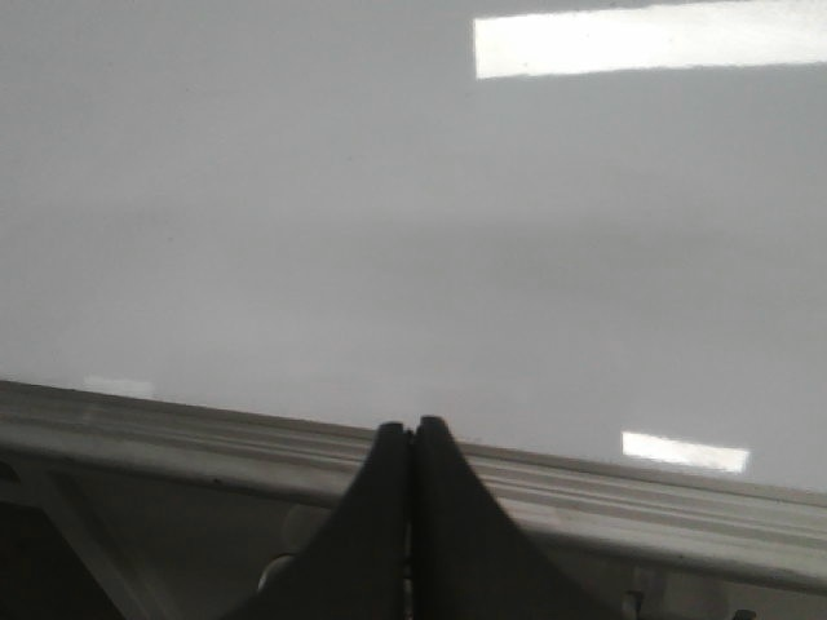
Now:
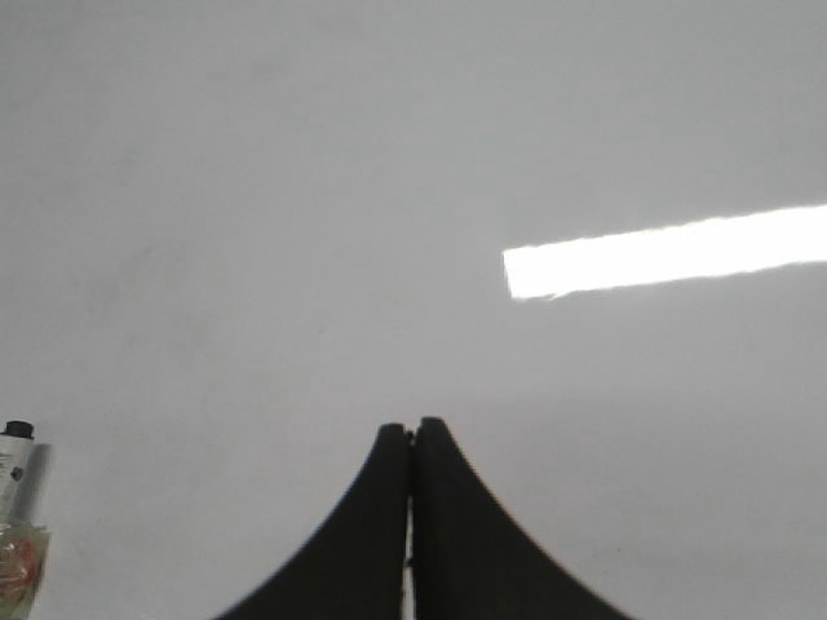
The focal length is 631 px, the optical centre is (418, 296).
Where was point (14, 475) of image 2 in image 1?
out of view
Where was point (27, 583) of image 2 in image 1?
out of view
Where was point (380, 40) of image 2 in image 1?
out of view
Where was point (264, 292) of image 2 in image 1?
out of view
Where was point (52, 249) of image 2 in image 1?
out of view
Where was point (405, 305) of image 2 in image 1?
out of view
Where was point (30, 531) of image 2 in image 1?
out of view
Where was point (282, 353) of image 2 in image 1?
out of view
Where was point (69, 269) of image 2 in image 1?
out of view
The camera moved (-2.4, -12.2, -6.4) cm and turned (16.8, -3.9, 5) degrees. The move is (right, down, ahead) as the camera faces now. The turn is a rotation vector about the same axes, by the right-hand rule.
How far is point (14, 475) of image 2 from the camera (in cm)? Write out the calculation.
Same point in image 1: out of view, so can't triangulate
Depth ≈ 33.1 cm
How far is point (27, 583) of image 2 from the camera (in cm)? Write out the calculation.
Same point in image 1: out of view, so can't triangulate
Depth ≈ 31.9 cm
